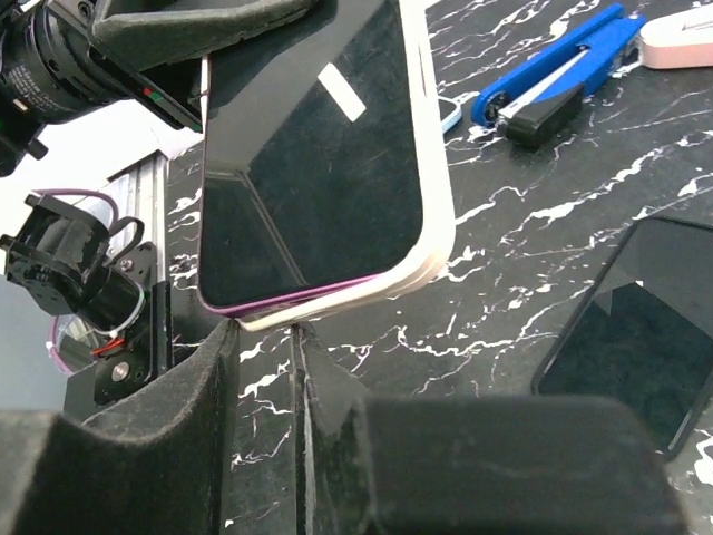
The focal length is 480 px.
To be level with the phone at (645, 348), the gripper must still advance 55 mm.
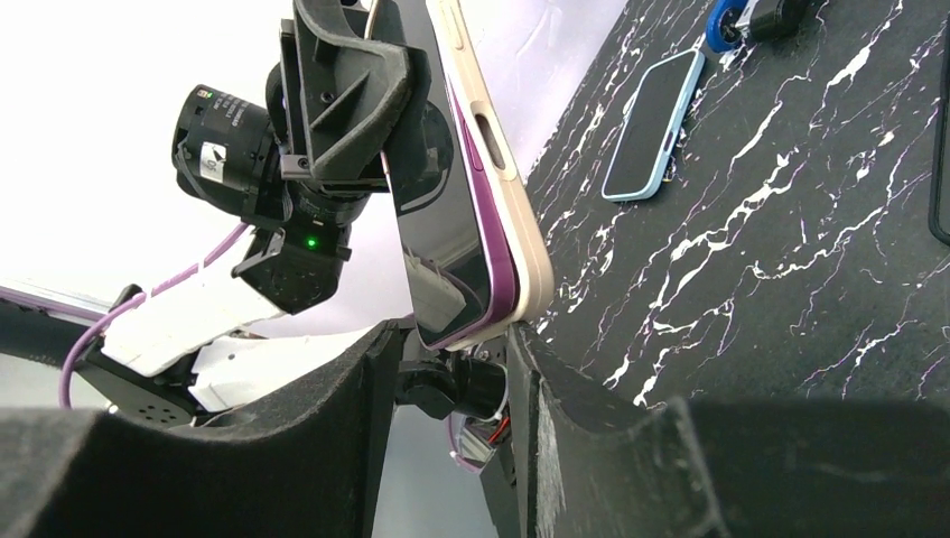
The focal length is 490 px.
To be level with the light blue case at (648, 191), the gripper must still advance 256 mm.
